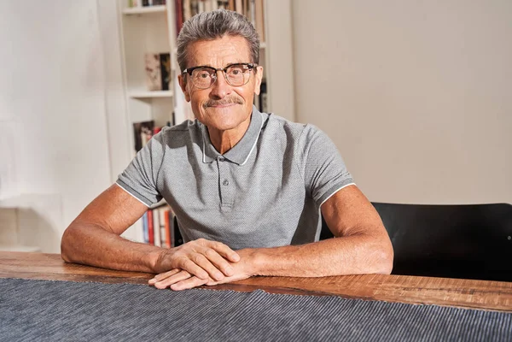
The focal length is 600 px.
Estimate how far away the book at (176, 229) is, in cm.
191.8
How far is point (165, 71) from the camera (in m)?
3.52
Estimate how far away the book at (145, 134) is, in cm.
358.4
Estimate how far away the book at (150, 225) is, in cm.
355.5
